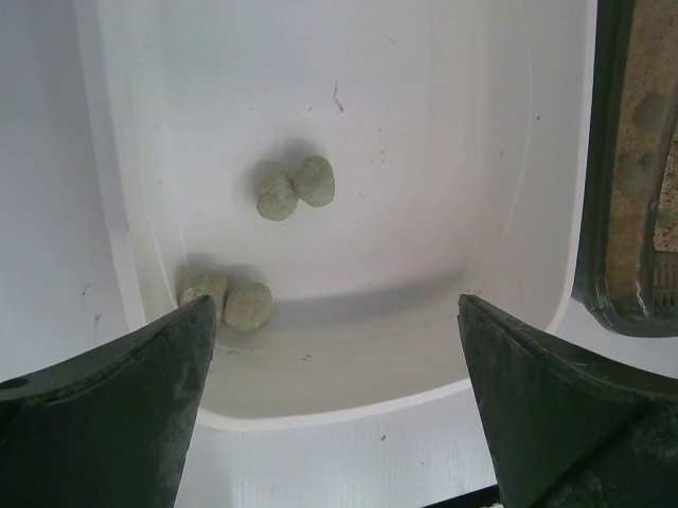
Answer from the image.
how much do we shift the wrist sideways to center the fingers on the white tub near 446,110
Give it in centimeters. 8 cm to the right.
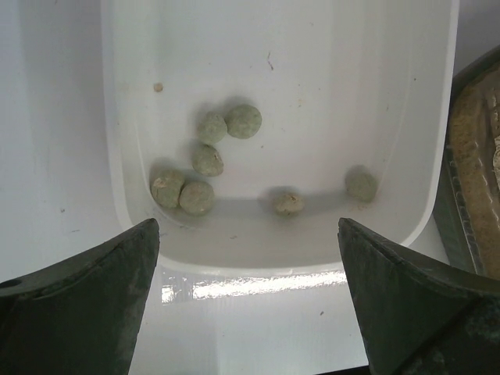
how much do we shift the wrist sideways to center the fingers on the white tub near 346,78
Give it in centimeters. 10 cm to the right.
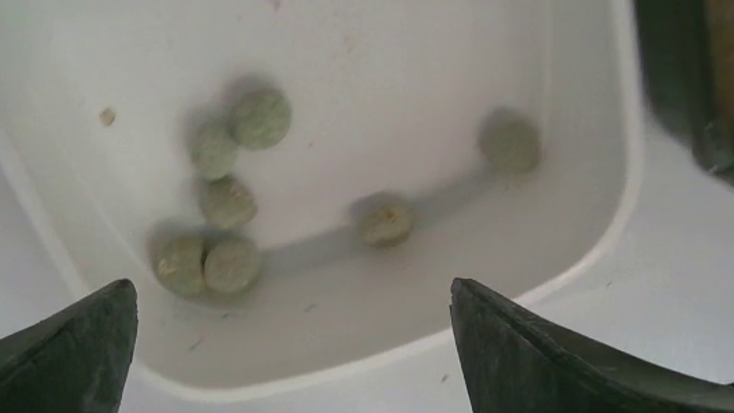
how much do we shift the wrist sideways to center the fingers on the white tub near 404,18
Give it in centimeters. 6 cm to the right.
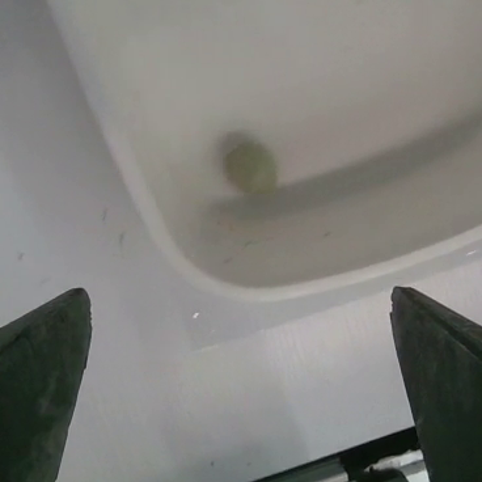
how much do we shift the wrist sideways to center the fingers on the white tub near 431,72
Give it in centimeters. 13 cm to the right.
